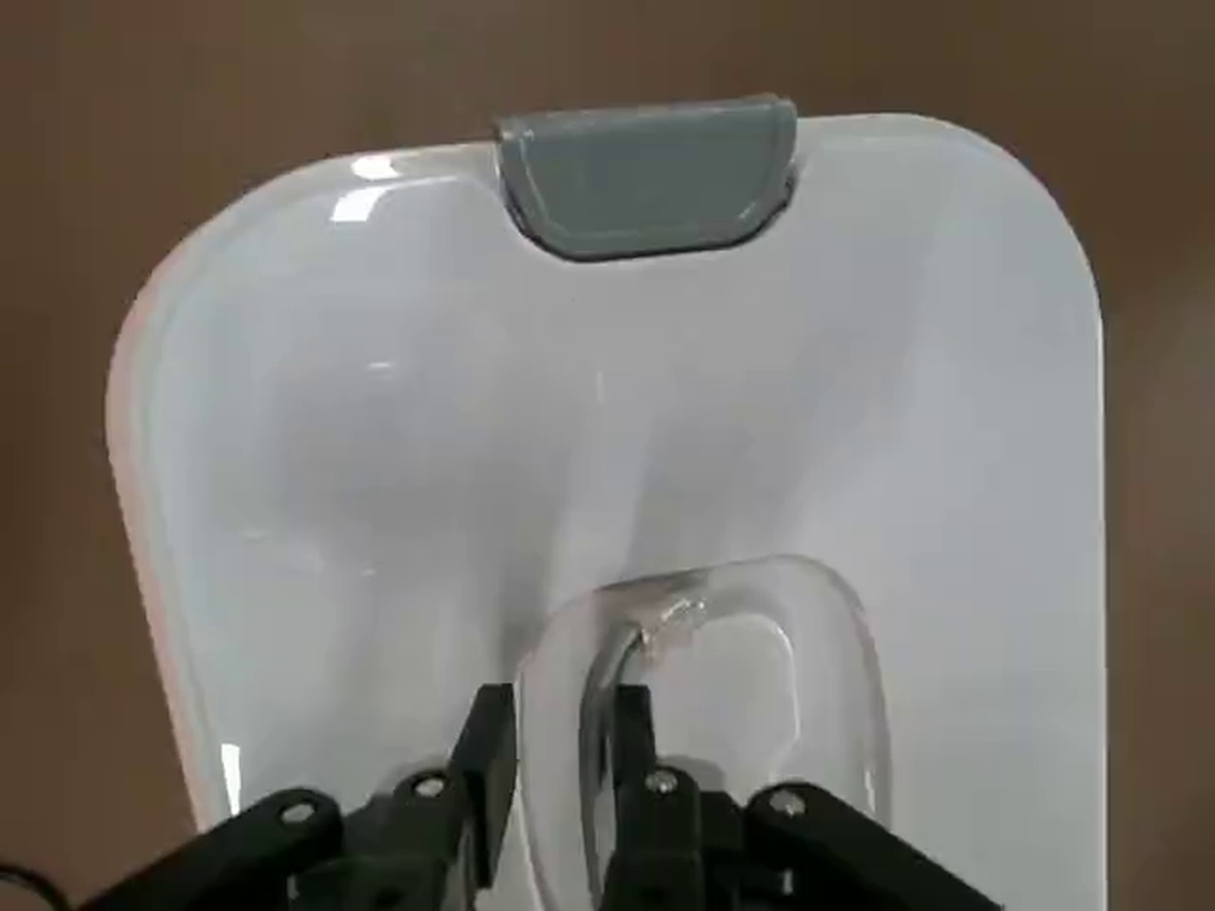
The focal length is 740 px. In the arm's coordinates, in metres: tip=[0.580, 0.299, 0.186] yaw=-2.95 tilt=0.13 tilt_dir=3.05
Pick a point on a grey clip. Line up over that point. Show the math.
Grey clip: at (646, 175)
Going straight down, the gripper lands at: (565, 686)
Offset right in the image ≈ 0.019 m
Offset up in the image ≈ 0.113 m
Image right, in the arm's axes = (cos(yaw), sin(yaw)) = (cos(-2.95), sin(-2.95)) = (-0.982, -0.190)
Image up, in the arm's axes = (-sin(yaw), cos(yaw)) = (0.190, -0.982)
Move = offset right × image right + offset up × image up = 0.019 × (-0.982, -0.190) + 0.113 × (0.190, -0.982) = (0.003, -0.115) m
Target = tip + move = (0.580, 0.299) + (0.003, -0.115) = (0.583, 0.184) m
Distance to move = √(0.003² + (-0.115)²) = 0.115 m
Lined up before the move (within 0.02 m)? 0.115 ≥ 0.02, so no
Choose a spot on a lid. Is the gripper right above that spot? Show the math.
Lid: at (627, 380)
Going straight down, the gripper lands at: (565, 686)
Offset right in the image ≈ 0.015 m
Offset up in the image ≈ 0.070 m
Image right, in the arm's axes = (cos(yaw), sin(yaw)) = (cos(-2.95), sin(-2.95)) = (-0.982, -0.190)
Image up, in the arm's axes = (-sin(yaw), cos(yaw)) = (0.190, -0.982)
Move = offset right × image right + offset up × image up = 0.015 × (-0.982, -0.190) + 0.070 × (0.190, -0.982) = (-0.001, -0.072) m
Target = tip + move = (0.580, 0.299) + (-0.001, -0.072) = (0.579, 0.227) m
Distance to move = √((-0.001)² + (-0.072)²) = 0.072 m
Lined up (within 0.02 m)? 0.072 ≥ 0.02, so no
